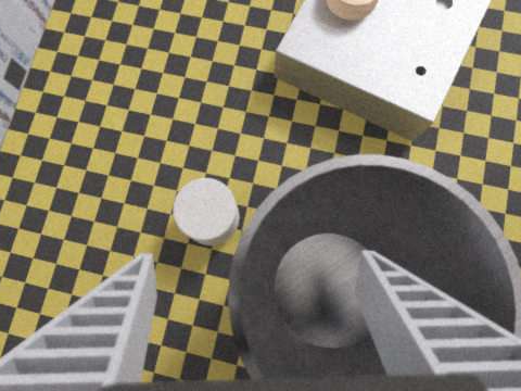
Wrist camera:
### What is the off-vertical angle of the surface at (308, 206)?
9 degrees

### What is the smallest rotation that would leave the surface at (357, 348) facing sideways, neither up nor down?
10 degrees

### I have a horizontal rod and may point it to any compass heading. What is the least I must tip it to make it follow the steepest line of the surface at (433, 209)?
81 degrees

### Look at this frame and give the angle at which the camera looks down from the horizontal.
78 degrees

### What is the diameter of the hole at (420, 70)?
5 millimetres

